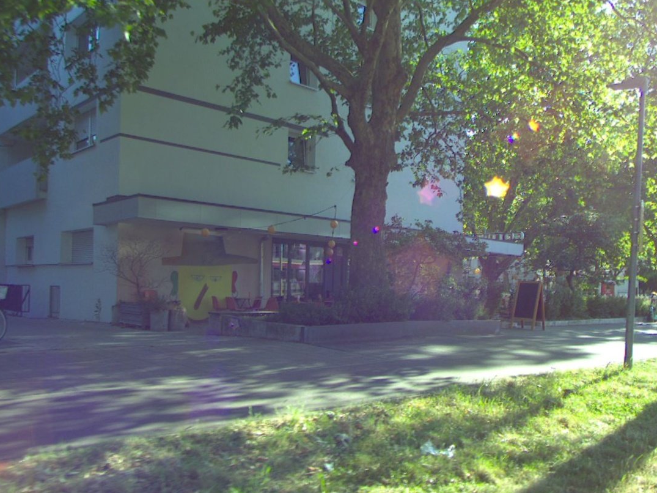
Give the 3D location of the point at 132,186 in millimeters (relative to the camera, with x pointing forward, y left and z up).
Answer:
(16188, 5322, 1557)

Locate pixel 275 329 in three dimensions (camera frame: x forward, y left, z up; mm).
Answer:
(11554, 1033, -1529)

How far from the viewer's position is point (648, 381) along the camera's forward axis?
8.86 m

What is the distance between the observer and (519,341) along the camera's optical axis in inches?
510

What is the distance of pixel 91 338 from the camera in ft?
33.7

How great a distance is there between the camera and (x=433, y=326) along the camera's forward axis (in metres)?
13.7

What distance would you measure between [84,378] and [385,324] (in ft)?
23.8

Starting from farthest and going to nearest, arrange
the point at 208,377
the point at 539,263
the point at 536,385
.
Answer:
the point at 539,263, the point at 536,385, the point at 208,377

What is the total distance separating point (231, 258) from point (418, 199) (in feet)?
31.9

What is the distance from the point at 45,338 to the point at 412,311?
747cm

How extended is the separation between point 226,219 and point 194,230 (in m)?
1.86

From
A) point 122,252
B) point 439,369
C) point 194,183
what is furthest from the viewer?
point 194,183

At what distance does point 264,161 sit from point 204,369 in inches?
502

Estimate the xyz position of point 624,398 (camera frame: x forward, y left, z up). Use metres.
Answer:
(7.61, -3.56, -1.78)

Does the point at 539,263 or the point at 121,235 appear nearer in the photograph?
the point at 121,235

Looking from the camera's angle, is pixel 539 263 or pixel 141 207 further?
pixel 539 263

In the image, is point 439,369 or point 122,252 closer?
point 439,369

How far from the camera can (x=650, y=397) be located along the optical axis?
7.53 m

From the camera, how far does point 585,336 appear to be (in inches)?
600

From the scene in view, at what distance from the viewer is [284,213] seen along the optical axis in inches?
692

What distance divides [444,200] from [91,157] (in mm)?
15010

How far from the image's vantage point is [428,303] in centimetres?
1414

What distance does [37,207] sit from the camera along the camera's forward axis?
66.2 ft
